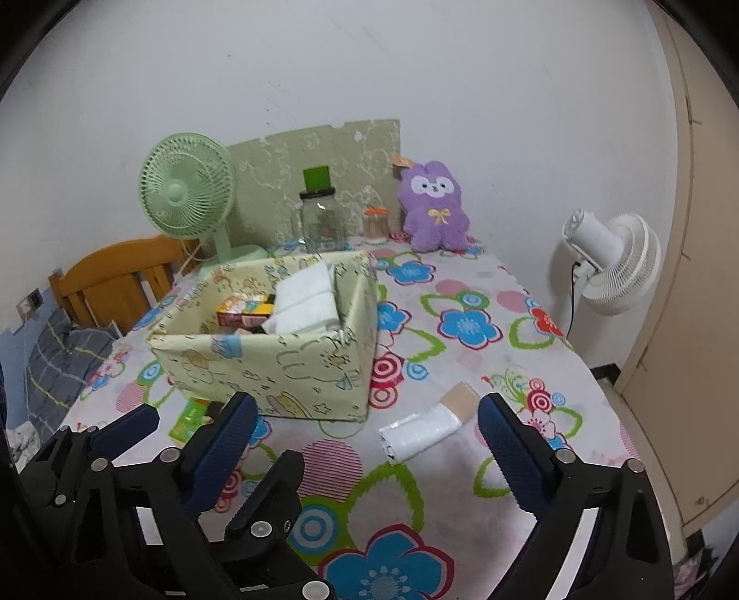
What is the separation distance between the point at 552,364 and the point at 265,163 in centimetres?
68.9

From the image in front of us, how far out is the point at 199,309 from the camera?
277 millimetres

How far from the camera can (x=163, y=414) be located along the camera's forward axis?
0.809ft

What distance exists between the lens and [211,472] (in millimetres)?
68

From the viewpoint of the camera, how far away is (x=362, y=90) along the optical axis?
48.9 centimetres

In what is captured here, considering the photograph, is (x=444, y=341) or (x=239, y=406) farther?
(x=444, y=341)

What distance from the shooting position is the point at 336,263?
1.015ft

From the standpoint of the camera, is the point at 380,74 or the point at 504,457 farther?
the point at 380,74

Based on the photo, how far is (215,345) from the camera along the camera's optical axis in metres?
0.191

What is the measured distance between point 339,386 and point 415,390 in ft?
0.287

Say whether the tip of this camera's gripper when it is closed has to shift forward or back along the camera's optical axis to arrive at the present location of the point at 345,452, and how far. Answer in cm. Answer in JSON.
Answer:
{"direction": "forward", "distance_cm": 8.2}

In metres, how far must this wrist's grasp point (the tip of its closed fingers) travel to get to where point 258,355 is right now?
0.101

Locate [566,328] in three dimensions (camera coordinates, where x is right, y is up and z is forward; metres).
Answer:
(0.578, -0.035, 0.677)

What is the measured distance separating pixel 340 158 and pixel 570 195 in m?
0.634

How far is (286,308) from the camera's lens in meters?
0.271

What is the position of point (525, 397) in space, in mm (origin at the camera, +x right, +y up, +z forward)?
(151, -77, 233)

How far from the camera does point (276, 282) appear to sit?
32.5cm

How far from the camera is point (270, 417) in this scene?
0.808ft

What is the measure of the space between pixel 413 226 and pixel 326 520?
51.5 centimetres

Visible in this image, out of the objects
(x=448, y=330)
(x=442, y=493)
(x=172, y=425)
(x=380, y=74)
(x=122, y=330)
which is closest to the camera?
(x=442, y=493)

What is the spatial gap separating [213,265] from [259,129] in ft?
1.122

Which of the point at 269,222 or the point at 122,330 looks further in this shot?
the point at 122,330

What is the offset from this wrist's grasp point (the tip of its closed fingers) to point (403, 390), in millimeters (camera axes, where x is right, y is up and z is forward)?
(34, -34, 134)

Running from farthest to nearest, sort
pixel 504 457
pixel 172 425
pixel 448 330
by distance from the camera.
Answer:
pixel 448 330, pixel 172 425, pixel 504 457

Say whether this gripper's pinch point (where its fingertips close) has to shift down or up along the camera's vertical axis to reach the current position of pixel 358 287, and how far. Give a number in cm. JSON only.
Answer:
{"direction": "up", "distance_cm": 6.0}

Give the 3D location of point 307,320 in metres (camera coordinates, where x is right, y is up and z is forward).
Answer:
(-0.054, -0.004, 0.253)

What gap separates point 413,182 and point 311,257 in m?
0.352
